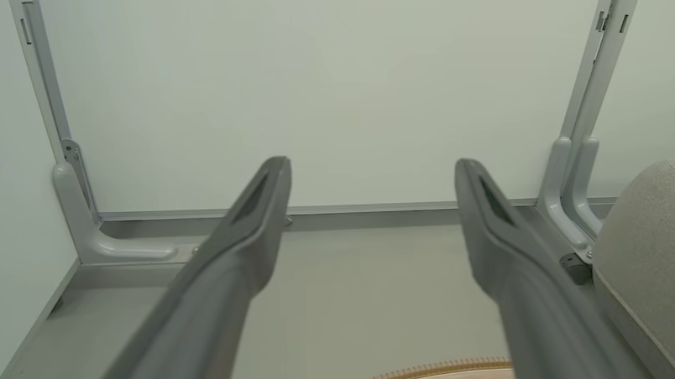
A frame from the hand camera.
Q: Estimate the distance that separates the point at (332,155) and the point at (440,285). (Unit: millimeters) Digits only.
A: 319
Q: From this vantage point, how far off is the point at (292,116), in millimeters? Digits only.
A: 741
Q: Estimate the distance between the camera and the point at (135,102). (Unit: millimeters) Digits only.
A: 696
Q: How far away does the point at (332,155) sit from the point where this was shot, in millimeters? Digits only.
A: 794
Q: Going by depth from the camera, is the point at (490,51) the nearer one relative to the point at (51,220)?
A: No
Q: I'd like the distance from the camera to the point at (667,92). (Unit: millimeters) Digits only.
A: 794
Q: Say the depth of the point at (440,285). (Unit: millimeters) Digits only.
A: 785
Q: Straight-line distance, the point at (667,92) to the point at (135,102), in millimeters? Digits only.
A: 1030
